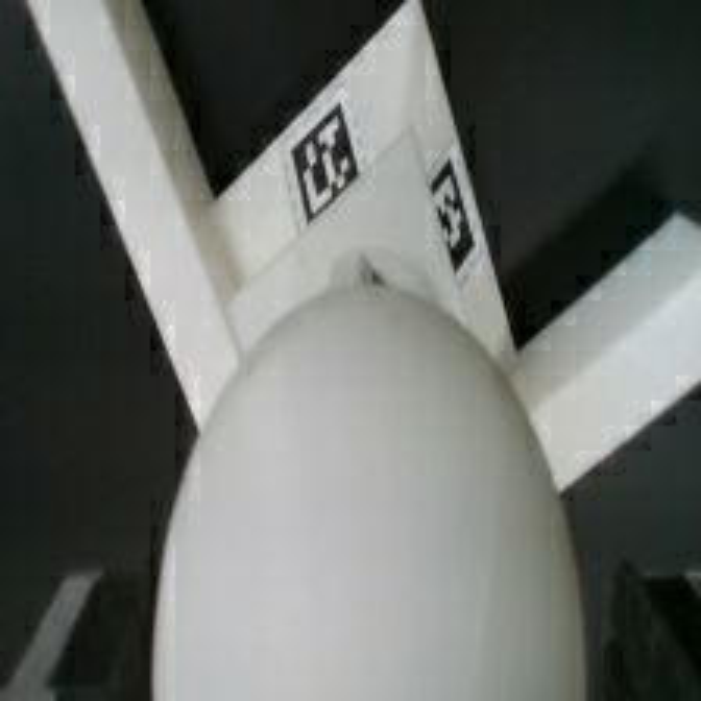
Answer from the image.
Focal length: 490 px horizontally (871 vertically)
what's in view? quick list smooth white rounded object, white angular structure with bars, black-and-white square markers, dark background
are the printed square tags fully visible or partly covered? The left one is mostly visible, while the right one is seen at a steep angle and looks partly covered.
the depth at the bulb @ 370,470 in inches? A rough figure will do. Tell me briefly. Roughly 2 inches from the viewpoint.
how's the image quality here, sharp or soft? It's soft and low-res, with blocky compression artifacts along the edges.
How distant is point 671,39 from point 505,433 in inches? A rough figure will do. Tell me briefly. Just about 6 inches.
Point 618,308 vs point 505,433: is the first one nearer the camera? No.
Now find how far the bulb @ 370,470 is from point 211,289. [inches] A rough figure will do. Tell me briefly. Best guess: 5 inches.
